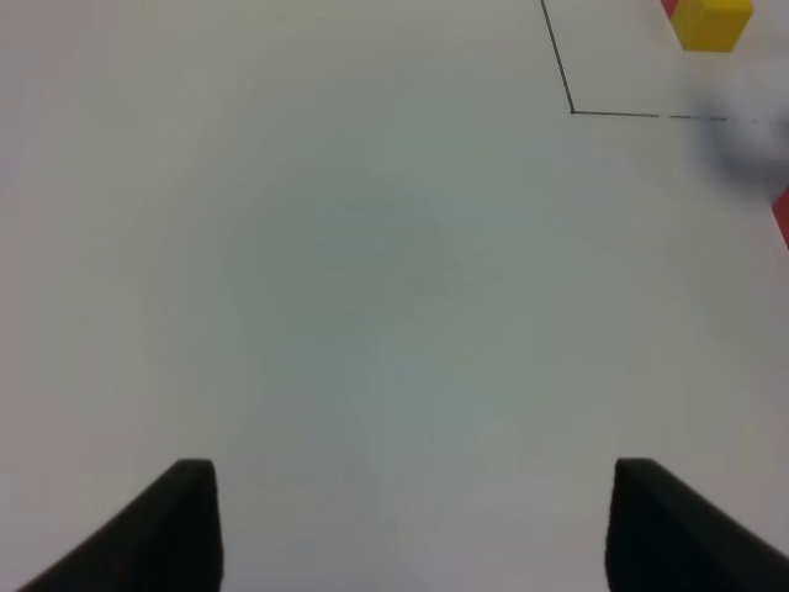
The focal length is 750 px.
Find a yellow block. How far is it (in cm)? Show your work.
Position in the image: (708, 25)
Edge pixels: (673, 25), (745, 25)
Size in the image = 745 - 673 = 72 px
Actual size ≈ 4.8 cm
Depth = focal length × actual size / size in the image = 750 × 4.8 / 72 = 50.0 cm
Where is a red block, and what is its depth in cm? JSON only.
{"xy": [782, 206], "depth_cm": 42.8}
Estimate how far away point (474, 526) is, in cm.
30.5
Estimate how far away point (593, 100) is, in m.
0.49
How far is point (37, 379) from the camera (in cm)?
33.7
